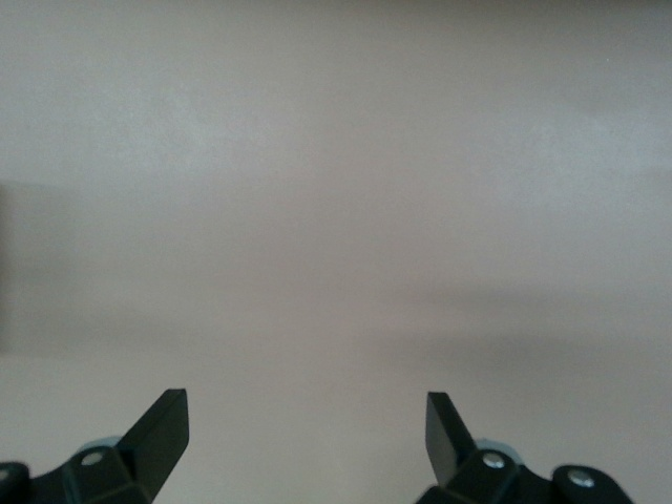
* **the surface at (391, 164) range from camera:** 0.547 m
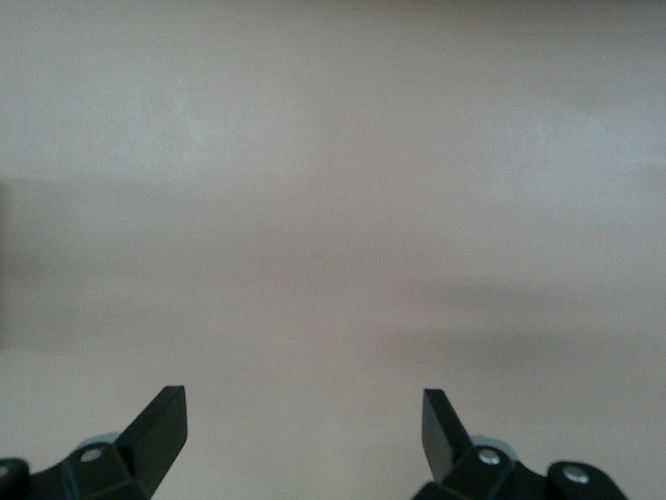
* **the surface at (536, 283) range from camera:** 0.569 m
